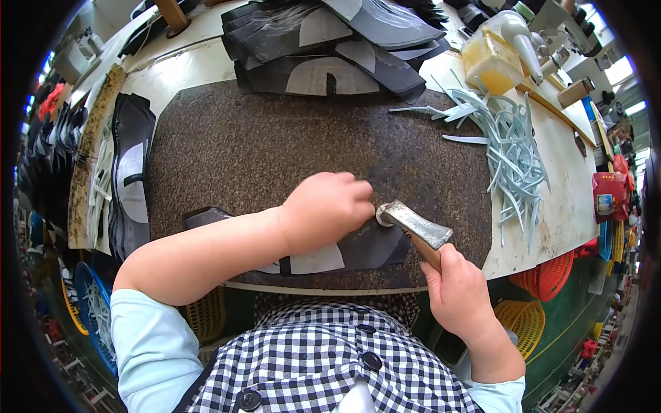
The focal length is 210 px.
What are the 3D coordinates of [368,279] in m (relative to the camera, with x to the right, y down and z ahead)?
(0.044, 0.105, 0.287)

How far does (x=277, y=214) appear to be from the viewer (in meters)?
0.217

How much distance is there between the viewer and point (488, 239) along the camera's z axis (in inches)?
12.10

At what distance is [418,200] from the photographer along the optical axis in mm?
301

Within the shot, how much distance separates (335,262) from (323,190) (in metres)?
0.112

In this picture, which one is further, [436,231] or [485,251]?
[485,251]

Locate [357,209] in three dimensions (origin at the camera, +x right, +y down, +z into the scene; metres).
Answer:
(0.020, 0.003, 0.217)

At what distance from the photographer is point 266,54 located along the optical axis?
0.781 feet

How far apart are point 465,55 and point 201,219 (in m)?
0.635

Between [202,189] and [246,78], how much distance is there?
0.652ft

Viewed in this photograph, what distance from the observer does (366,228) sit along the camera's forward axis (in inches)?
11.47

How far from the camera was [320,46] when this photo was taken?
8.93 inches

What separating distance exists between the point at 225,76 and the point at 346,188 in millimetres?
346

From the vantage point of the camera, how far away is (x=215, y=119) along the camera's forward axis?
292 millimetres

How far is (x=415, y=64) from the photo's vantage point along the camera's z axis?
0.299 m

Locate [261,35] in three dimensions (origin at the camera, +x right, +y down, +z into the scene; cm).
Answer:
(-11.6, -26.0, 22.7)

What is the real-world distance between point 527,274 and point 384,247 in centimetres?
148.3

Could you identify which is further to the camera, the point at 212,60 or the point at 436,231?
the point at 212,60

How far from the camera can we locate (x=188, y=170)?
0.281 m

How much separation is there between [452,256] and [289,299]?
275mm
